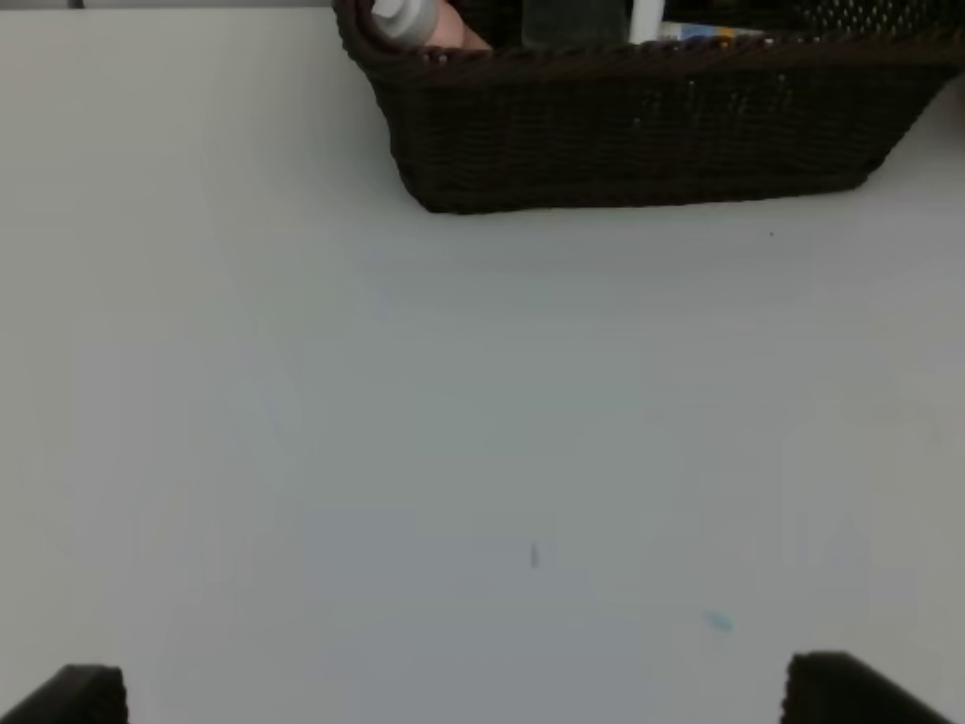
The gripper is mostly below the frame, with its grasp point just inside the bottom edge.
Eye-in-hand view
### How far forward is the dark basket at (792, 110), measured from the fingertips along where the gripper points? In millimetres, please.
Roughly 367 mm ahead of the tips.

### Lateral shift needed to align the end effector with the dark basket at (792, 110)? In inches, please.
About 6.0 in right.

